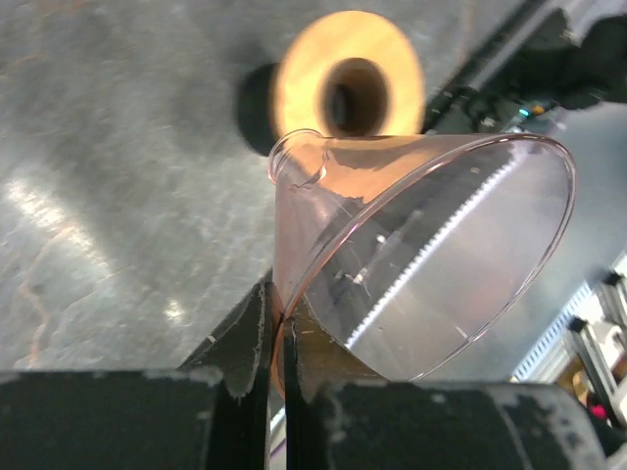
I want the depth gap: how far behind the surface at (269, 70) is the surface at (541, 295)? It's 323 millimetres deeper.
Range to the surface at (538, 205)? It's 151 millimetres away.
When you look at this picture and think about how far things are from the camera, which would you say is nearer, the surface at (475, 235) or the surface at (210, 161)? That's the surface at (475, 235).
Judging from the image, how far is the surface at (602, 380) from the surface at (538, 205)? Best guess: 920 millimetres.
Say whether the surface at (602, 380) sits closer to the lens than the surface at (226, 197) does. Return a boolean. false
